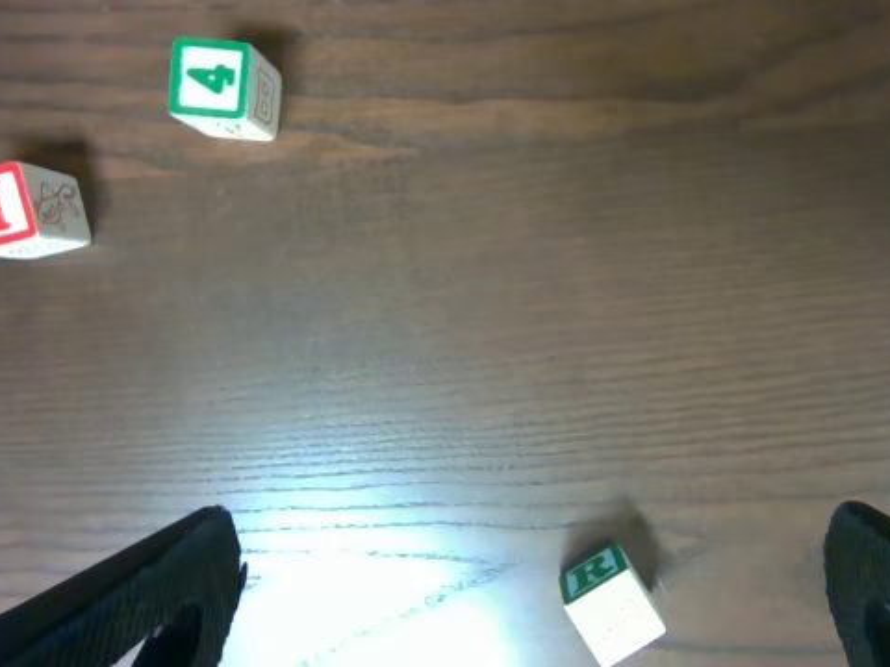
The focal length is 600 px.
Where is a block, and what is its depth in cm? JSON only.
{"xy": [15, 202], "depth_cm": 22.5}
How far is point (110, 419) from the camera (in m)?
0.26
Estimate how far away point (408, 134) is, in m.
0.26
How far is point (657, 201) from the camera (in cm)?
25.8
